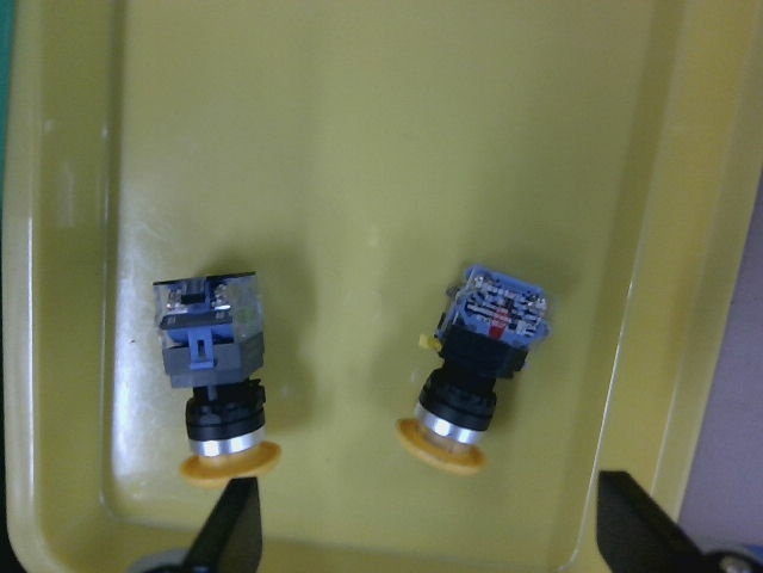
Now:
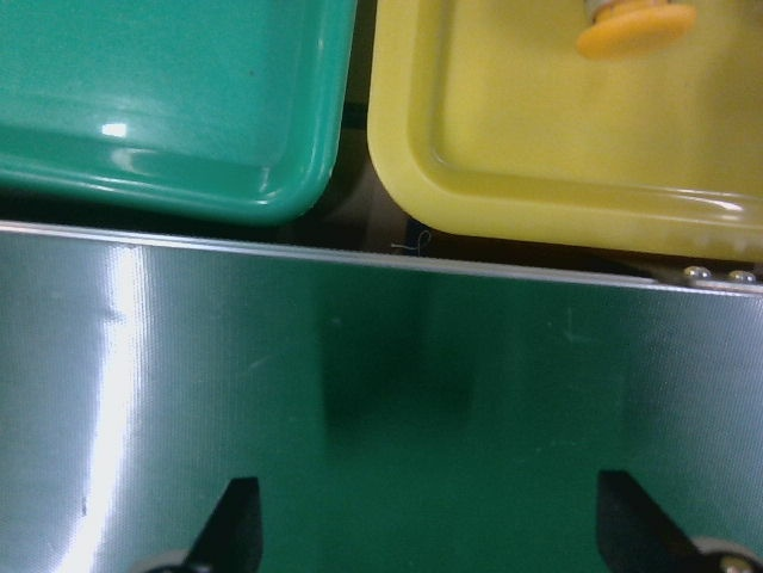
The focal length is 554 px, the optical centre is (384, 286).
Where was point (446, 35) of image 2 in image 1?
[106, 422]
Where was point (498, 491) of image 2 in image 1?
out of view
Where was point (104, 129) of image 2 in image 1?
out of view
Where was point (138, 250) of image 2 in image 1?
out of view
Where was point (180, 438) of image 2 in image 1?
out of view
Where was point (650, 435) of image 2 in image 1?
out of view
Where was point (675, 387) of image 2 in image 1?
out of view
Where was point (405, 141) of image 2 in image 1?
[38, 546]
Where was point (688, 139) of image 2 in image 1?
[333, 508]
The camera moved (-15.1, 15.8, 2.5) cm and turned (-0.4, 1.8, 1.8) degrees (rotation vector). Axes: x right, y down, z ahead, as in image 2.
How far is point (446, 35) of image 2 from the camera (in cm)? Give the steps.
Same point in image 1: (106, 422)
Lens distortion: small
Without the rotation = (106, 422) rotated by (0.4, -1.8, -1.8) degrees = (89, 429)
Parallax in y = 429 − 35 = 394 px
Pixels from centre = 429 − 286 = 143 px
Depth = (focal length × move down − pixels from centre × move ahead) ÷ parallax = (554 × 15.8 − 143 × 2.5) ÷ 394 = (8753.2 − 357.5) ÷ 394 = 8395.7 ÷ 394 = 21.3 cm
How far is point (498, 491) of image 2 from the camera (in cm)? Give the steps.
Same point in image 1: out of view, so can't triangulate
Estimated depth ≈ 17.6 cm
